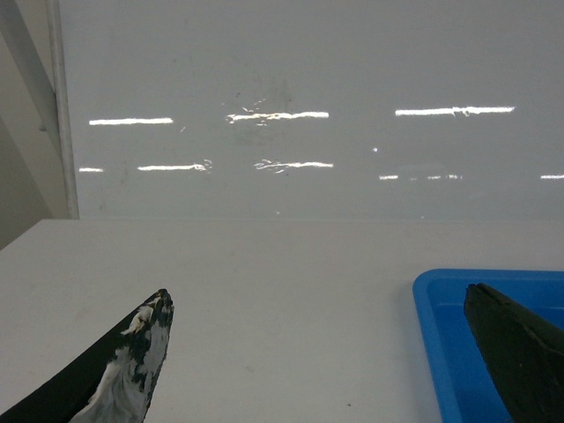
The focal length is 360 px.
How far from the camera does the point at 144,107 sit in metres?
0.55

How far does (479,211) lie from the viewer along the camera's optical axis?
1.638 ft

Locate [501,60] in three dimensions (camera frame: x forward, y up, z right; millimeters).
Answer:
(464, 210, 282)

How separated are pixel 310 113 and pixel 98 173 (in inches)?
13.93

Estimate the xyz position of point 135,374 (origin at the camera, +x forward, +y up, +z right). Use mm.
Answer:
(76, -34, -33)

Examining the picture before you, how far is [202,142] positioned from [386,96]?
0.28 metres

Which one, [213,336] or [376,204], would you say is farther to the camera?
[376,204]

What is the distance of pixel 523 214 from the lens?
0.49 m

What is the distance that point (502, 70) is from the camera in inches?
18.38

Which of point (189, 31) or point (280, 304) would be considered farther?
point (189, 31)

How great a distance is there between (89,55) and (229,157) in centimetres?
26.4

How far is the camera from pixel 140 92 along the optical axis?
54.1cm

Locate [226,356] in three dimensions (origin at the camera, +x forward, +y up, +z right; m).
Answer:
(0.338, -0.132, -0.059)

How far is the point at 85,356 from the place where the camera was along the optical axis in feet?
0.23

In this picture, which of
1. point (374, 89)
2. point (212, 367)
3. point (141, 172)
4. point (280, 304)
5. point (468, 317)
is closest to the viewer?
point (468, 317)

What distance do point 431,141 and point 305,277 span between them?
0.865 feet

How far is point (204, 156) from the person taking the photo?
1.795 feet

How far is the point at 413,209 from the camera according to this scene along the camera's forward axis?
51.3 cm

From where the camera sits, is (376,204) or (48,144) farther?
(48,144)

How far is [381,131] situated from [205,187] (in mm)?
276

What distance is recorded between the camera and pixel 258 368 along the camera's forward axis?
0.32m

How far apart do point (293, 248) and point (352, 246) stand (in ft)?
0.26

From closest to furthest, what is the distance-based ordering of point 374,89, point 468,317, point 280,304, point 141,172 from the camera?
point 468,317 < point 280,304 < point 374,89 < point 141,172
